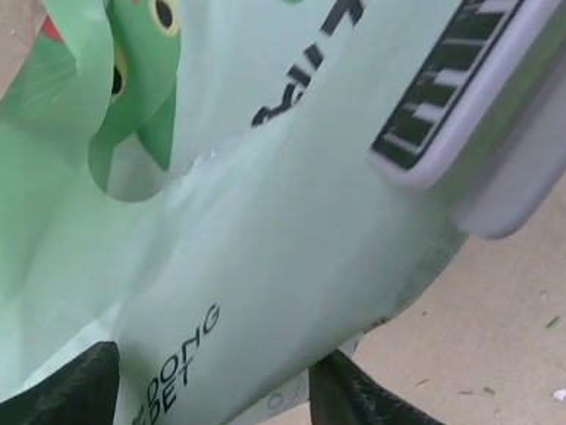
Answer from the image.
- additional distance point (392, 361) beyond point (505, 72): 20.3 cm
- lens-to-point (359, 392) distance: 10.7 cm
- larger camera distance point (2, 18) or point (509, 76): point (2, 18)
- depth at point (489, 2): 8.1 cm
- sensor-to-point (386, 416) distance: 9.5 cm
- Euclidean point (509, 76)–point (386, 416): 5.6 cm
